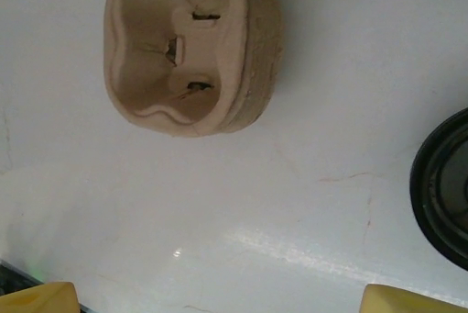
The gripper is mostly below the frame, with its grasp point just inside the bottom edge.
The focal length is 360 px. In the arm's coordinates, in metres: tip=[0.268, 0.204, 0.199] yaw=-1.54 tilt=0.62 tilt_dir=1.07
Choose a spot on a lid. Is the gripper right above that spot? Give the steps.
Lid: pixel (459, 184)
Going straight down, the gripper lands at: (358, 182)
Gap right in the image ≈ 0.056 m
Gap up in the image ≈ 0.010 m
Image right, in the arm's axes = (cos(yaw), sin(yaw)) = (cos(-1.54), sin(-1.54)) = (0.031, -1.000)
Image up, in the arm's axes = (-sin(yaw), cos(yaw)) = (1.000, 0.031)
Move = gap right · image right + gap up · image up = 0.056 · (0.031, -1.000) + 0.010 · (1.000, 0.031) = (0.012, -0.056) m
Goal = tip + move = (0.268, 0.204) + (0.012, -0.056) = (0.280, 0.148) m
Length of the move = √(0.012² + (-0.056)²) = 0.057 m
Lined up (within 0.02 m)? 0.057 ≥ 0.02, so no
